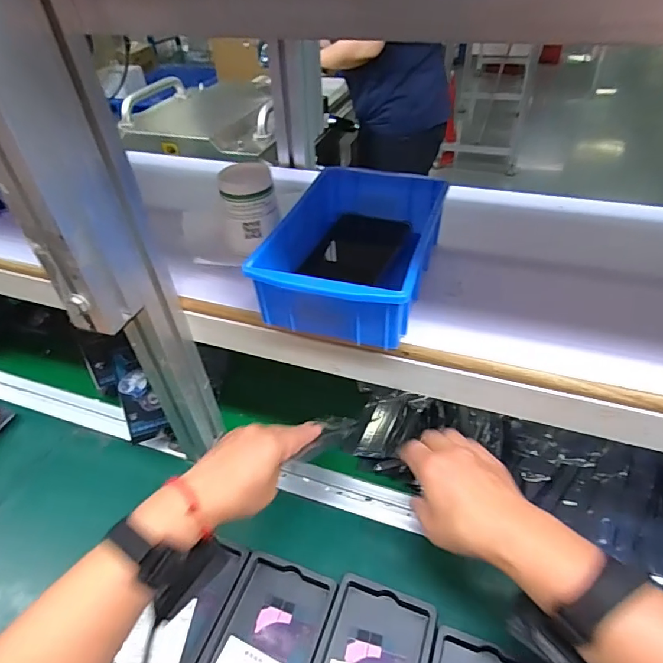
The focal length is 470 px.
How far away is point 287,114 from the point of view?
0.60 meters

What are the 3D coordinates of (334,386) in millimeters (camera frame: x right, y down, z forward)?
(5, 103, 879)

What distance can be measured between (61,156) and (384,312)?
23.8 cm

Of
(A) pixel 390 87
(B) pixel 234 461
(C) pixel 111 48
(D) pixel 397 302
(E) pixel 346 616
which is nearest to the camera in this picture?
(D) pixel 397 302

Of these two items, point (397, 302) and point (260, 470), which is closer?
point (397, 302)

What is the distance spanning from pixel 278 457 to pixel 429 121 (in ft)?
4.18

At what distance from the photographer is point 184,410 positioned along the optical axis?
0.49 meters

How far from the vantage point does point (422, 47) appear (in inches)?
49.26

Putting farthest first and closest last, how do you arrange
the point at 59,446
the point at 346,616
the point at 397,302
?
the point at 59,446 → the point at 346,616 → the point at 397,302

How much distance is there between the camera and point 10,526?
1.700ft

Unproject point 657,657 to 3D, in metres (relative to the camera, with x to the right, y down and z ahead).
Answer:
(0.190, 0.191, 0.272)

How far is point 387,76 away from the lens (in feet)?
4.30

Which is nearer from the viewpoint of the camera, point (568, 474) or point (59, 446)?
point (568, 474)

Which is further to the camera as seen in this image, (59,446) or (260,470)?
(59,446)

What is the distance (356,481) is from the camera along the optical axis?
0.55 m

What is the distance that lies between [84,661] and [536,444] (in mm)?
479

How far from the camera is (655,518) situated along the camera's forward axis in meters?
0.47

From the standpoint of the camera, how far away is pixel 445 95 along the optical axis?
136.5cm

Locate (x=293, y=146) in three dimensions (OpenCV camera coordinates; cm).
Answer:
(-5.1, -24.9, 62.8)

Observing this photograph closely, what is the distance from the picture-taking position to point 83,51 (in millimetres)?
296

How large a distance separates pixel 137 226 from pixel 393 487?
1.270 feet

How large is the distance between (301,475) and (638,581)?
34.9 cm

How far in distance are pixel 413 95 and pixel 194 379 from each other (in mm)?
1178
